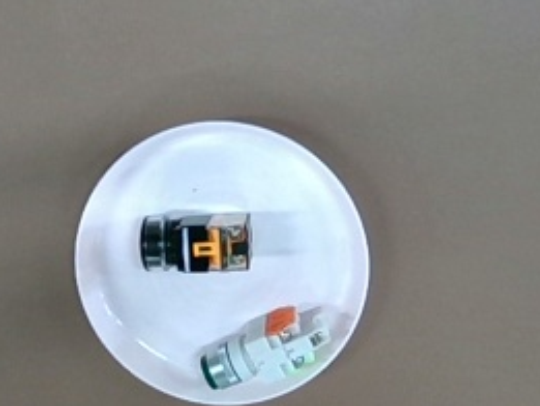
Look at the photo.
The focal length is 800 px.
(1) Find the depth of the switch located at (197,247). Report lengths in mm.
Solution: Looking through the camera, the switch located at (197,247) is about 481 mm away.
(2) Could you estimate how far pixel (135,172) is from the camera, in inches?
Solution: Relative to the camera, pixel (135,172) sits at a depth of 19.8 in.
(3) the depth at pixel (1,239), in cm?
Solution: Looking through the camera, pixel (1,239) is about 52.3 cm away.
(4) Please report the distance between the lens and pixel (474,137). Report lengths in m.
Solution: From where the picture was taken, pixel (474,137) is about 0.496 m away.
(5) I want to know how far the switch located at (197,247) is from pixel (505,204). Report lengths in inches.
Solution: Going straight from the switch located at (197,247) to pixel (505,204) covers 7.6 in.
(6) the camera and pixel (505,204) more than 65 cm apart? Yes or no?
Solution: No
